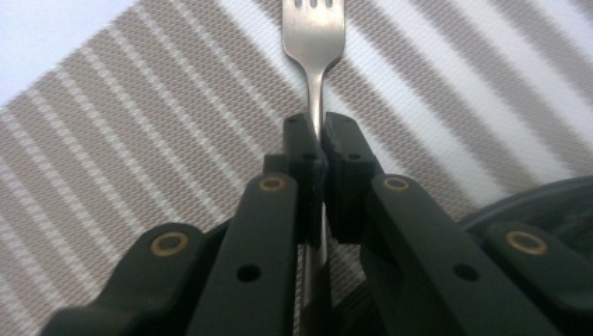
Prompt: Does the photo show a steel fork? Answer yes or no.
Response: yes

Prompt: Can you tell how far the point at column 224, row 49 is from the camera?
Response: Roughly 112 millimetres.

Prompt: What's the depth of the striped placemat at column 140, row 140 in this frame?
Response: The striped placemat at column 140, row 140 sits about 110 millimetres away.

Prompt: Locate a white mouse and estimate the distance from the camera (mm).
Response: I don't see the white mouse anywhere in the frame.

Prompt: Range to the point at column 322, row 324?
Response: Its depth is about 90 millimetres.

